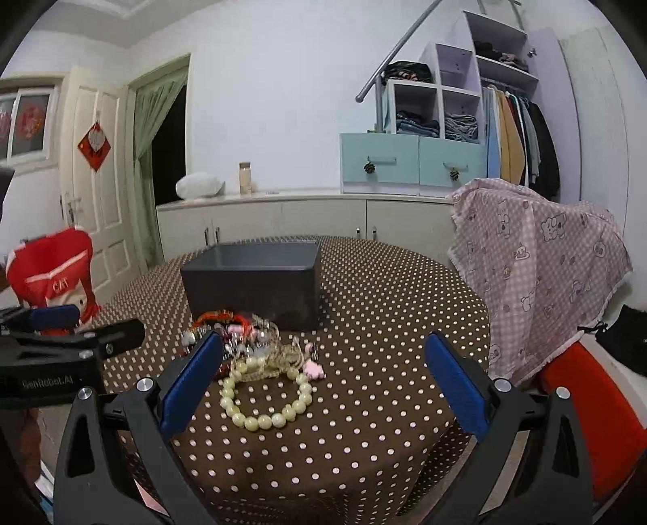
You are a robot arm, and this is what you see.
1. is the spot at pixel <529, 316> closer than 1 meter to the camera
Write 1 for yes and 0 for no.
1
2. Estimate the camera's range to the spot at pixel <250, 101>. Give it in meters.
1.340 meters
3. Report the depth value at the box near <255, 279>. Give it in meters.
0.226 meters
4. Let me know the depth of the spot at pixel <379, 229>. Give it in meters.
1.067 meters
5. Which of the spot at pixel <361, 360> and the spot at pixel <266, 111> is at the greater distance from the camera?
the spot at pixel <266, 111>
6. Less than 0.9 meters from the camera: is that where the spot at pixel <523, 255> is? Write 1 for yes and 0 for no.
1
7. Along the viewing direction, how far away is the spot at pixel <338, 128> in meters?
1.340 meters
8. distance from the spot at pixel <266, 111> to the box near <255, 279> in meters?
1.524 meters
